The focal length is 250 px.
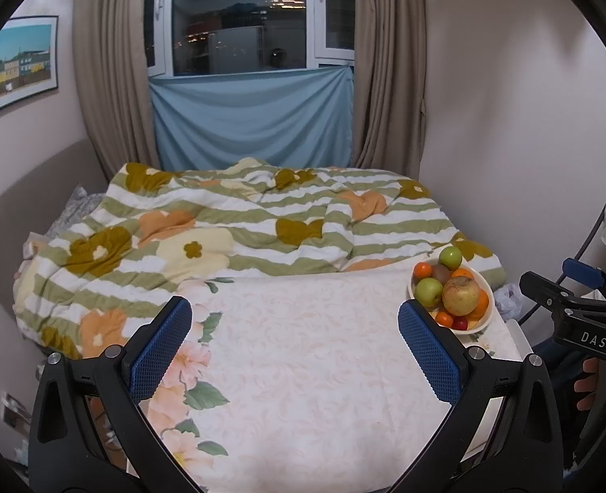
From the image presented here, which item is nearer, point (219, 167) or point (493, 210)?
point (493, 210)

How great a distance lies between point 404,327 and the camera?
0.105m

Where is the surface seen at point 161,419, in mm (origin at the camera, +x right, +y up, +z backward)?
(-205, -261, -253)

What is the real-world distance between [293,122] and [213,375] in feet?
4.865

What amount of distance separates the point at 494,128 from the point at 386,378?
1.059 metres

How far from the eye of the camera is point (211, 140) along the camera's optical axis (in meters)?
1.427

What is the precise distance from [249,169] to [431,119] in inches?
43.52

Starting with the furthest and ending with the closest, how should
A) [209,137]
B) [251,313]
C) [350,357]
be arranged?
1. [209,137]
2. [251,313]
3. [350,357]

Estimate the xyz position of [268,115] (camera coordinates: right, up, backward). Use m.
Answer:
(-0.213, 0.816, -1.384)

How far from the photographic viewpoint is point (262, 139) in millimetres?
1469

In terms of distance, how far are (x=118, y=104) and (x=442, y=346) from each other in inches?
65.24

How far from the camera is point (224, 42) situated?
3.510 feet

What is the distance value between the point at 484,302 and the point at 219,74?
65.77 inches

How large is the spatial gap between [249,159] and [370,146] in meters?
0.750

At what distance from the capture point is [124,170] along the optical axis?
3.006ft

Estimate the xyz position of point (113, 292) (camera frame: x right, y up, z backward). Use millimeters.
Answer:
(-639, -170, -645)

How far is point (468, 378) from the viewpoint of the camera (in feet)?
0.192

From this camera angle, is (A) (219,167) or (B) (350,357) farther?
(A) (219,167)

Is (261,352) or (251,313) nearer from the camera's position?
(261,352)

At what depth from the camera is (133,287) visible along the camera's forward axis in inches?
26.77

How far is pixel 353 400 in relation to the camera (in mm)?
303

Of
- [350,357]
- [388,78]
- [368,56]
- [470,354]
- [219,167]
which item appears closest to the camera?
[470,354]

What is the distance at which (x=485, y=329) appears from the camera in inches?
14.51
